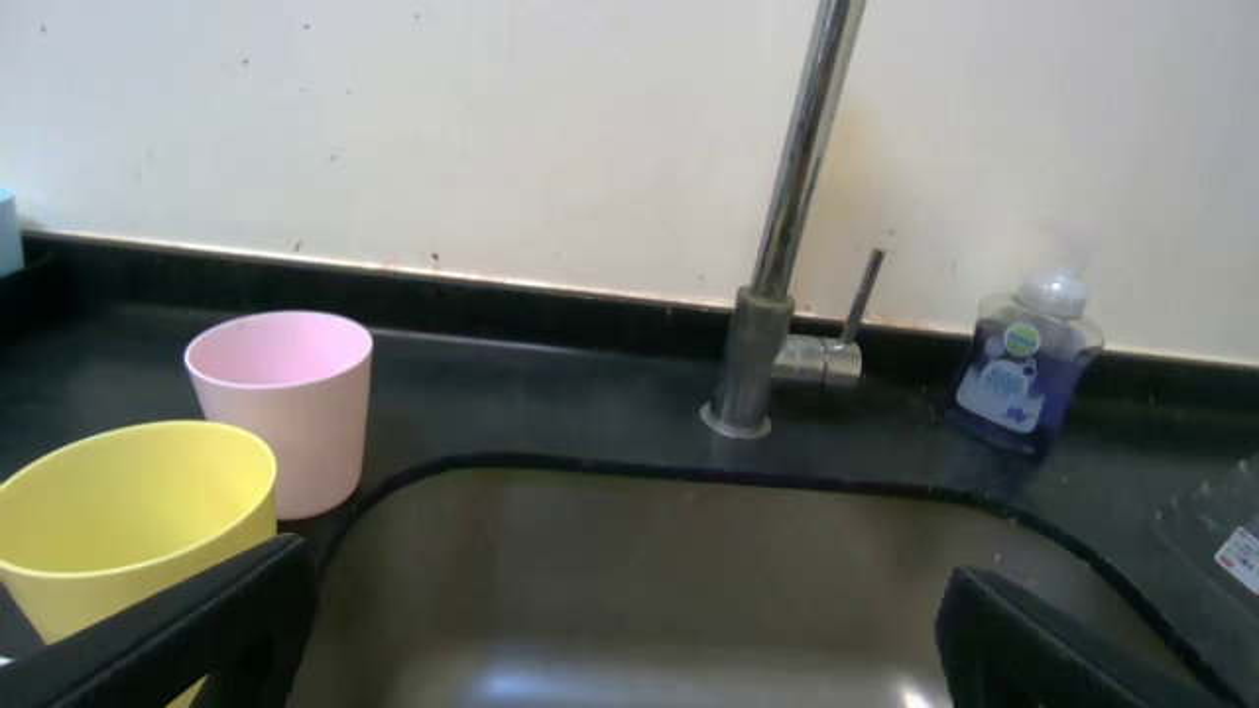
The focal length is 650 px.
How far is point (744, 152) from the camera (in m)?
0.446
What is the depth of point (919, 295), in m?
0.499
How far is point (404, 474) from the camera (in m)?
0.351
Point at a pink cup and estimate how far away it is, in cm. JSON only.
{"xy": [278, 364], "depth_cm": 31.8}
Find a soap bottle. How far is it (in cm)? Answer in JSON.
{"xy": [1037, 343], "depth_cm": 42.3}
